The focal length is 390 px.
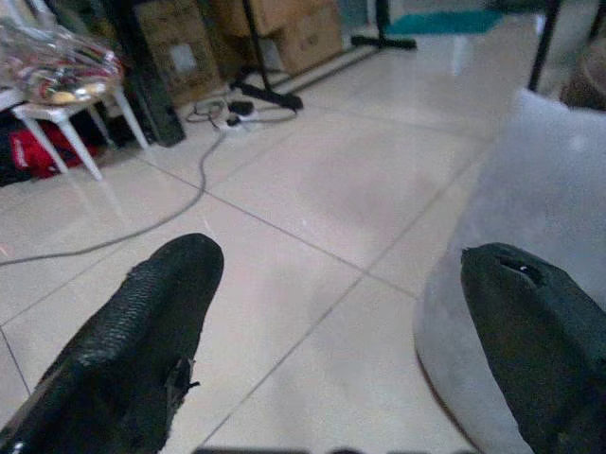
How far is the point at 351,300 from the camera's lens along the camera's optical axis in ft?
2.375

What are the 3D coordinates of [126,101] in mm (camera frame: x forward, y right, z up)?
(1267, -599, 409)

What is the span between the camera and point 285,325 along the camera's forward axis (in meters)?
0.708

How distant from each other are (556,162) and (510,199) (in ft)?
0.163

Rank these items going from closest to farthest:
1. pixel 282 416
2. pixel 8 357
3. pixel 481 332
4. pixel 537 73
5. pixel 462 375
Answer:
pixel 481 332 < pixel 462 375 < pixel 282 416 < pixel 8 357 < pixel 537 73

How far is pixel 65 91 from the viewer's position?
109.1 centimetres

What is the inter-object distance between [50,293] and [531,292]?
1.037m

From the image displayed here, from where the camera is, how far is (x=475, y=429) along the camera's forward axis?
0.461 metres

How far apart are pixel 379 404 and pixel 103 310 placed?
0.570 m

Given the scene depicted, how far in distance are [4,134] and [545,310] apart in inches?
63.76

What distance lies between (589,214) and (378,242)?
0.509m

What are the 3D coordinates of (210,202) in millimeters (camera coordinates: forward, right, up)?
(1029, -259, 61)

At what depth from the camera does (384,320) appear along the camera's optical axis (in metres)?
0.676

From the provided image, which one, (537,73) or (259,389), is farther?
(537,73)

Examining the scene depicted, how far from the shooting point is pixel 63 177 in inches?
52.02

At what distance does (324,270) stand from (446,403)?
35.6cm

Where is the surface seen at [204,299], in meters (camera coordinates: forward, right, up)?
(0.088, -0.024, -0.017)

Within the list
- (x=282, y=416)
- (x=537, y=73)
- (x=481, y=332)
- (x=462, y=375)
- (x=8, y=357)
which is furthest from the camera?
(x=537, y=73)

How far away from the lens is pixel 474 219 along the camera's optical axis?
1.377 ft

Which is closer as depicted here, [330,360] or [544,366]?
[544,366]

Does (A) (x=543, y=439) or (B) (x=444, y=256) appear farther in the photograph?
(B) (x=444, y=256)

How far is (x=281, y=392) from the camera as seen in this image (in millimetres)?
608

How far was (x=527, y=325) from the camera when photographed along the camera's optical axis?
74 mm
